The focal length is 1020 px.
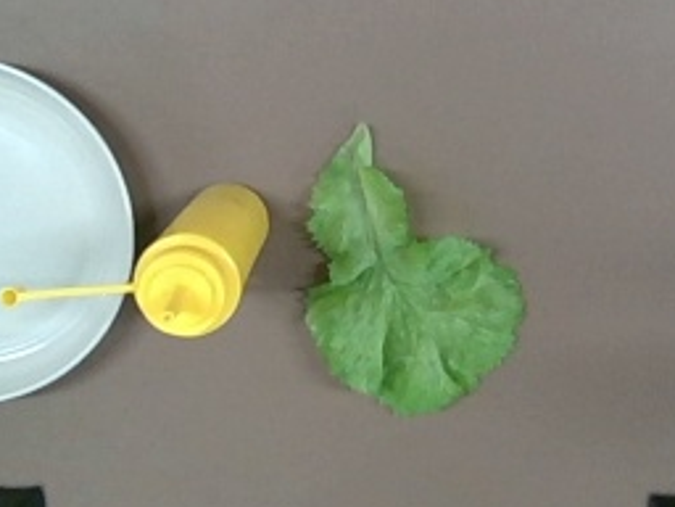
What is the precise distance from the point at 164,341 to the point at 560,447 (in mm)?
246

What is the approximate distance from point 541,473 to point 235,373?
195mm

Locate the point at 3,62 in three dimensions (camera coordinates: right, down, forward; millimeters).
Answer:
(-189, -110, 588)

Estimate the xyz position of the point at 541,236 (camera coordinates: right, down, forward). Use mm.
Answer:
(121, -10, 597)

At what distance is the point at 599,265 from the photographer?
1.965 feet

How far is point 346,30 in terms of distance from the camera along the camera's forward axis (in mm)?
573

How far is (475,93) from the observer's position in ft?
1.897

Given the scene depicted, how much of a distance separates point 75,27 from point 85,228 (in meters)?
0.114

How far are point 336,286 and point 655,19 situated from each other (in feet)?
0.784

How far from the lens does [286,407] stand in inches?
24.77

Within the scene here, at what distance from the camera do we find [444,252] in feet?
1.935

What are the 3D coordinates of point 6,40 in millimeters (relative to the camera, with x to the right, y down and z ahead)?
(-186, -121, 584)

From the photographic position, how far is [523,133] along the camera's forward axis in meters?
0.583

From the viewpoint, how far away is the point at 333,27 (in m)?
0.573

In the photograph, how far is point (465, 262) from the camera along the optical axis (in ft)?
1.931

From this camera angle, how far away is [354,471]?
0.636 meters
